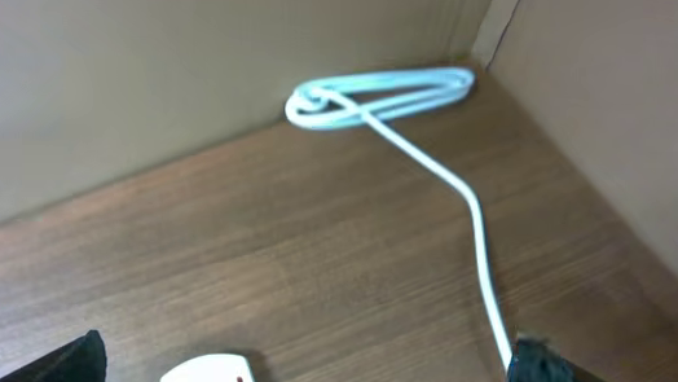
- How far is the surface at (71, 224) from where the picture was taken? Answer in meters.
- Around 0.389 m
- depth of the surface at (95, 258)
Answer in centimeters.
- Around 37.4 cm
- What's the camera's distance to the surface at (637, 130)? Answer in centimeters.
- Around 36.2 cm
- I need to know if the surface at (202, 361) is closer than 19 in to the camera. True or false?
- True
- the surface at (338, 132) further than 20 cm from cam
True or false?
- True
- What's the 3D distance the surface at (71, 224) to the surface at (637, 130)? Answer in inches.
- Around 20.2 in
